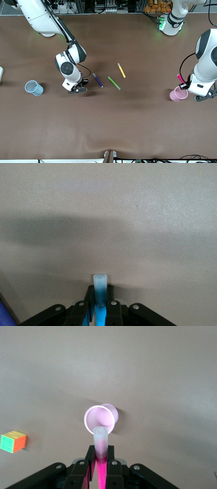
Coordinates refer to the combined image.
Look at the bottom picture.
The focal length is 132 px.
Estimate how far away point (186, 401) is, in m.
0.403
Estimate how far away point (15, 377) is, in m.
0.522
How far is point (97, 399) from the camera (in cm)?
46.3
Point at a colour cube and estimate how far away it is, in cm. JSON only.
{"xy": [14, 441], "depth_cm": 49.7}
